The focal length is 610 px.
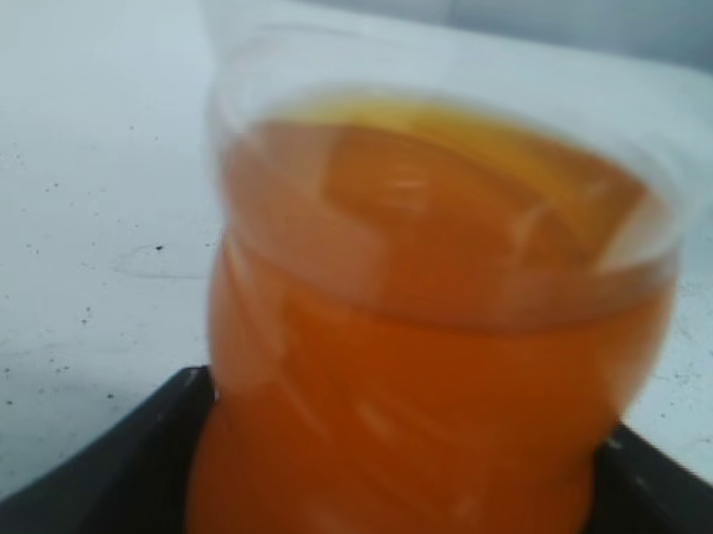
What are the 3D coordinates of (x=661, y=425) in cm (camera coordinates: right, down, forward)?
(8.0, 4.1, 16.2)

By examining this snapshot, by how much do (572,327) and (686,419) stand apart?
38mm

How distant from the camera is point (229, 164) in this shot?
0.24 metres

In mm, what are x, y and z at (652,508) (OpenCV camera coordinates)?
(36, 29, 76)

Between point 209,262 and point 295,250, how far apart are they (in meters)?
0.03

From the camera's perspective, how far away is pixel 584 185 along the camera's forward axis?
0.27 meters

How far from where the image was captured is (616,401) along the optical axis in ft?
0.54

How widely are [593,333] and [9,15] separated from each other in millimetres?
359

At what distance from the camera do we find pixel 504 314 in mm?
186

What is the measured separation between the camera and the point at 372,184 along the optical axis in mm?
237

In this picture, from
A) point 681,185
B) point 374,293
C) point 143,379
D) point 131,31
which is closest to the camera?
point 143,379

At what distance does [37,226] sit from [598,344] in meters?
0.17

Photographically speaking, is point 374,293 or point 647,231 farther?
point 647,231

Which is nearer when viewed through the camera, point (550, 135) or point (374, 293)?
point (374, 293)

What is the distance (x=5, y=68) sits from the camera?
286 mm

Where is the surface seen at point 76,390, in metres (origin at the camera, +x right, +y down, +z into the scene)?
(-0.063, 0.028, 0.140)

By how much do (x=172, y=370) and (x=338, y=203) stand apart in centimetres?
9.6

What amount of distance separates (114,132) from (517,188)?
6.55 inches

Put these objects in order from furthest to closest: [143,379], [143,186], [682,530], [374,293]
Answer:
[143,186], [374,293], [143,379], [682,530]

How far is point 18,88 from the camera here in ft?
0.88

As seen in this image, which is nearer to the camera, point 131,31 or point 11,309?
point 11,309

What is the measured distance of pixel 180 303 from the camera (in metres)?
0.17

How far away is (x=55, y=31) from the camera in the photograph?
340 mm
